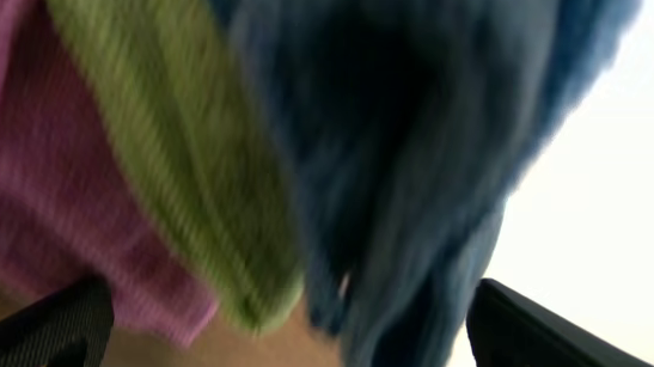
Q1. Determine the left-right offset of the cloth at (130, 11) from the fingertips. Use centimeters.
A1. left: 2.7

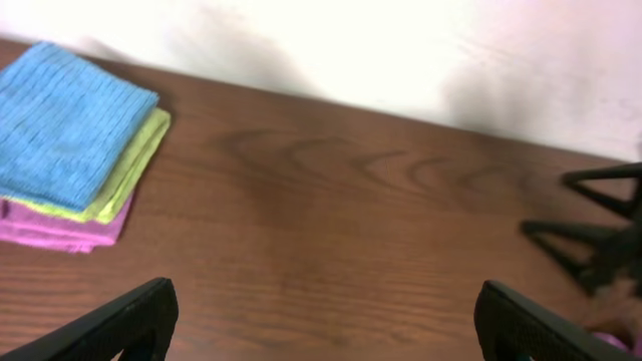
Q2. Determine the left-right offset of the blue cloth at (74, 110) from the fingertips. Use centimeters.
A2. left: 24.1

